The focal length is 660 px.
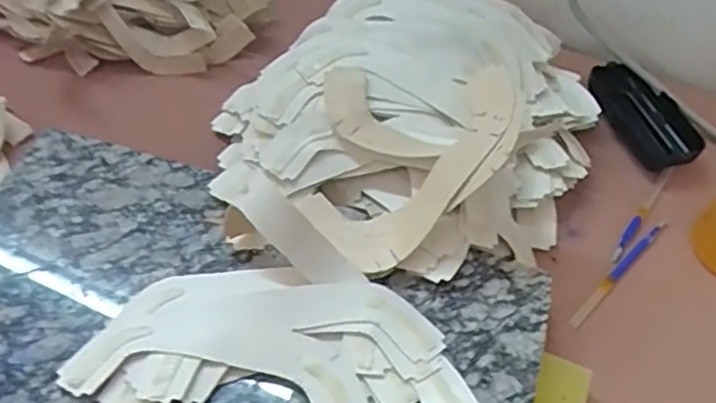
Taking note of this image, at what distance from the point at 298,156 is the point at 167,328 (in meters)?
0.14

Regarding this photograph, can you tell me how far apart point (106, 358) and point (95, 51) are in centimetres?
30.9

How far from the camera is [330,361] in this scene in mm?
358

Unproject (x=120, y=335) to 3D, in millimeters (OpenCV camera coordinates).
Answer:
(-130, 74, 360)

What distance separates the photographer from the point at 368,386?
356 millimetres

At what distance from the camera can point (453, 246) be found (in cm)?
40.7

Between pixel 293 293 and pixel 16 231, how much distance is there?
0.597 ft

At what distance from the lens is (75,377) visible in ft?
1.13

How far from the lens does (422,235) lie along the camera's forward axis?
38.7 cm

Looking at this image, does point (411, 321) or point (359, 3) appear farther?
point (359, 3)

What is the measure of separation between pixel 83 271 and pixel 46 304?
0.03 meters

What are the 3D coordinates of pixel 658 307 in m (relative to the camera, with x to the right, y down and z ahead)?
(0.202, 0.071, 0.441)

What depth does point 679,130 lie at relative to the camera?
1.745ft

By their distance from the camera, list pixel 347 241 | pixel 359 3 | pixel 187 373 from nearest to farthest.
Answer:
pixel 187 373, pixel 347 241, pixel 359 3

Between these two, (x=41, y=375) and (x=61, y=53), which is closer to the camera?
(x=41, y=375)

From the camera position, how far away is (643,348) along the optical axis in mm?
421

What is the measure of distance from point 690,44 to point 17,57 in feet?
1.89

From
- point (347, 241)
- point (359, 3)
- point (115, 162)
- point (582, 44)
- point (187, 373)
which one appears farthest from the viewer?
point (582, 44)

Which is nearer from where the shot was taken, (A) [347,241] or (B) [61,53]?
(A) [347,241]

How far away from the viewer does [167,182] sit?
0.44 meters

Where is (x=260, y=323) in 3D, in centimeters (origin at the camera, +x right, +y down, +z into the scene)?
(-5.4, 6.8, 36.6)

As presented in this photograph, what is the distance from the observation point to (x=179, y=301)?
0.38 metres

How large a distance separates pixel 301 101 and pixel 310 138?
2.9cm
